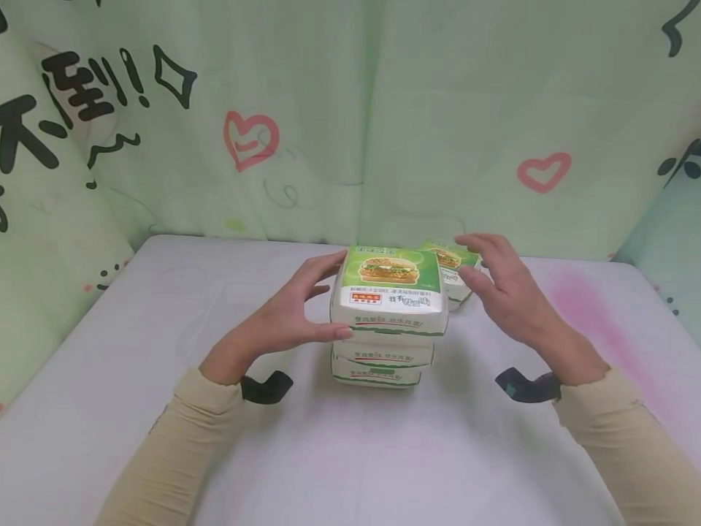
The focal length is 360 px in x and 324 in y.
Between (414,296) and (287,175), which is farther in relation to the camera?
(287,175)

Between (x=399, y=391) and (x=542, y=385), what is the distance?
195 millimetres

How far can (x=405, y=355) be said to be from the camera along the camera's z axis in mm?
403

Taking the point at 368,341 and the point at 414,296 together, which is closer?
the point at 414,296

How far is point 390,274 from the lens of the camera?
0.378 meters

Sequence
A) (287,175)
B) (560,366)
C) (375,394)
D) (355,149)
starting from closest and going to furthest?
1. (560,366)
2. (375,394)
3. (355,149)
4. (287,175)

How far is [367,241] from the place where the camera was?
72.1cm

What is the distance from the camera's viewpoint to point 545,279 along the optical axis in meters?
0.697

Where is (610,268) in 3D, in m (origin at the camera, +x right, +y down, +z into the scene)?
(0.522, 0.012, 0.718)

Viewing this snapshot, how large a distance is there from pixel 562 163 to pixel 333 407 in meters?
0.549

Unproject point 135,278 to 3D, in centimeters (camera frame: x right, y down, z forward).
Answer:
(-38.9, 3.1, 64.4)

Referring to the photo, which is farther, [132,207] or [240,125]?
[132,207]

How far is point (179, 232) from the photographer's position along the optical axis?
0.742m

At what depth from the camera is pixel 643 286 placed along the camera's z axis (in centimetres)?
67.2

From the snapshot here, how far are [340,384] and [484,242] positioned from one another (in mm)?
290

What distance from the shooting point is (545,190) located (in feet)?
2.053

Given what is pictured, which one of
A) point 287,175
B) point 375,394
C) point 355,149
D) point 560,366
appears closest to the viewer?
point 560,366

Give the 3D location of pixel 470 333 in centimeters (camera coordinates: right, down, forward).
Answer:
(19.3, 12.6, 57.3)

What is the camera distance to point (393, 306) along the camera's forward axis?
1.145 ft

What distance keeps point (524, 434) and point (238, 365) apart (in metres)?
0.371

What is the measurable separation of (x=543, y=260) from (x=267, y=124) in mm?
612

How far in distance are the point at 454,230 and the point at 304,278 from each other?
39.4cm

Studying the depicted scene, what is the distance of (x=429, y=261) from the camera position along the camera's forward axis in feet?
1.298
